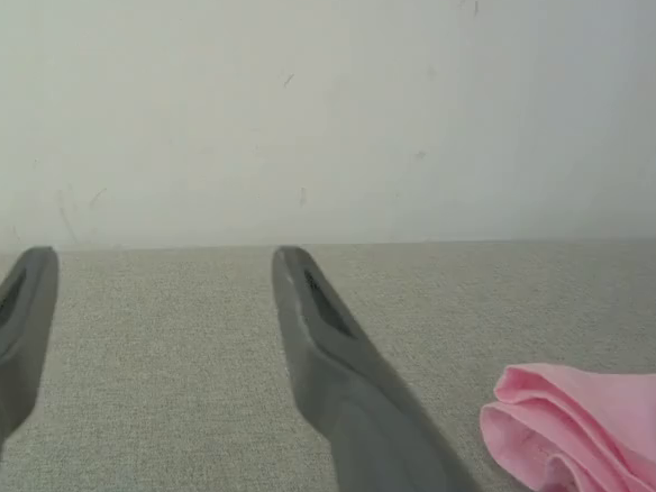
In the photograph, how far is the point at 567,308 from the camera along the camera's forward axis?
1.448 feet

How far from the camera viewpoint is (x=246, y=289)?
1.349ft

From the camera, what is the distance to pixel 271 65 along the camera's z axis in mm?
550

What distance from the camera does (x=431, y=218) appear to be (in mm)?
695

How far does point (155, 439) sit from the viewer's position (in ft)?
0.881

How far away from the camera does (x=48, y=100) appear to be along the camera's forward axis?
0.501 metres

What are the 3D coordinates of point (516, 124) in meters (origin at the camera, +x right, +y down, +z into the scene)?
(0.199, -0.134, 0.661)

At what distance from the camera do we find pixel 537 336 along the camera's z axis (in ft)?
1.306

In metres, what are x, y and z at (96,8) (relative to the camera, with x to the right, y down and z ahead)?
(-0.213, -0.223, 0.473)

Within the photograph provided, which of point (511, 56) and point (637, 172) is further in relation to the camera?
point (637, 172)

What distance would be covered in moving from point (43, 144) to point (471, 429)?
0.456 metres

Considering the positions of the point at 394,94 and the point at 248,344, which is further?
the point at 394,94

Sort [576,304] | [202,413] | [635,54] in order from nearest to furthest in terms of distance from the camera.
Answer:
1. [202,413]
2. [576,304]
3. [635,54]

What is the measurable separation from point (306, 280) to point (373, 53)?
522 mm

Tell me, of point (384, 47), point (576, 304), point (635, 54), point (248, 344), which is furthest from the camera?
point (635, 54)

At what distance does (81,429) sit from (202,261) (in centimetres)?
20.1

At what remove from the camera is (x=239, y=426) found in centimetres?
28.5

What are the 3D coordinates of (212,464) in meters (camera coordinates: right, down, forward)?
(-0.053, 0.101, 0.263)

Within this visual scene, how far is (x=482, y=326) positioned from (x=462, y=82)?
1.024 feet

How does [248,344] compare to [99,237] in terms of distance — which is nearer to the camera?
[248,344]

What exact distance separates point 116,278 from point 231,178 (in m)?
0.223

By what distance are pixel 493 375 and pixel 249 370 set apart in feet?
0.447

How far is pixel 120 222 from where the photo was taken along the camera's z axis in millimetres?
589
